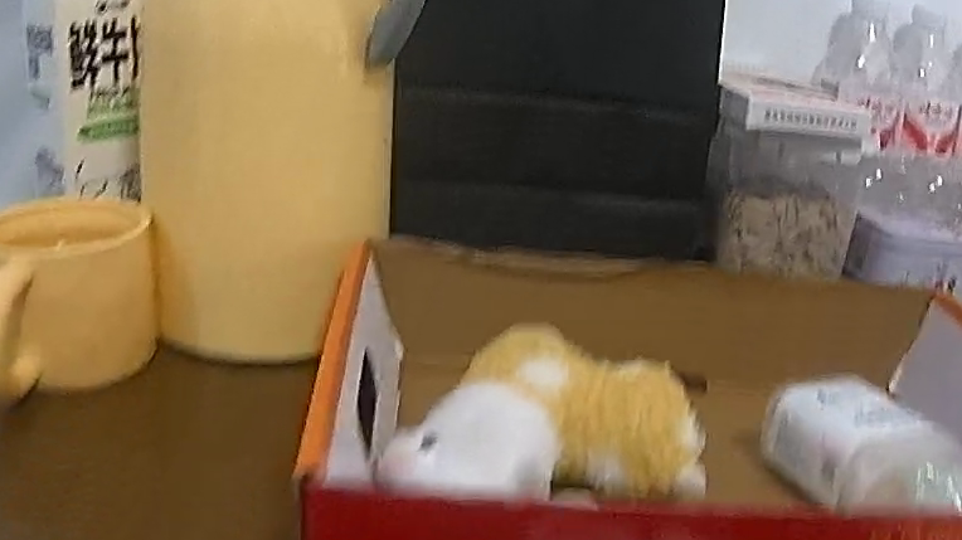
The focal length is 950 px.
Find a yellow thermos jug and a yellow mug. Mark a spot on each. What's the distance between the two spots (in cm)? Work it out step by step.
Yellow thermos jug: at (275, 22), depth ≈ 43.7 cm
Yellow mug: at (64, 312), depth ≈ 45.2 cm
Difference across the image ≈ 17.5 cm
Depth difference = 45.2 − 43.7 = 1.5 cm
Total distance = √(difference across the image² + depth difference²) = √(17.5² + 1.5²) = 17.6 cm
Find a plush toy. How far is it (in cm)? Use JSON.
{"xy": [534, 414], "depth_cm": 36.6}
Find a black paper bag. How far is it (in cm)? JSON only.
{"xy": [562, 57], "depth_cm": 58.5}
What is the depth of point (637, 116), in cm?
59.3
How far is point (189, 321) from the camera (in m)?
0.503
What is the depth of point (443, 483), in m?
0.335
